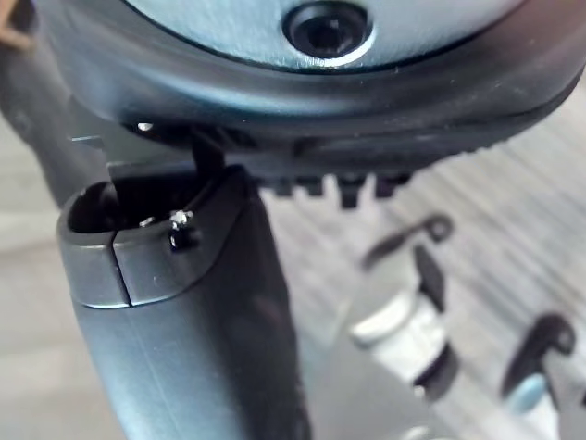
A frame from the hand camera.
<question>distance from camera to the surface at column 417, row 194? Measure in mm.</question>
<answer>520 mm</answer>
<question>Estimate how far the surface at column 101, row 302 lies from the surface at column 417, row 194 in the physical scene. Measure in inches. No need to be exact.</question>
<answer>21 in</answer>
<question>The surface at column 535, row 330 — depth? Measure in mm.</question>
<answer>485 mm</answer>
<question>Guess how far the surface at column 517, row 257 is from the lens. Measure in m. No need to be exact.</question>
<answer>0.48 m</answer>
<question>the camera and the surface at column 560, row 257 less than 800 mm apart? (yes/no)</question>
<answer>yes</answer>
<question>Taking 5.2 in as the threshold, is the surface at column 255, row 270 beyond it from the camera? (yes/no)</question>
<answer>no</answer>
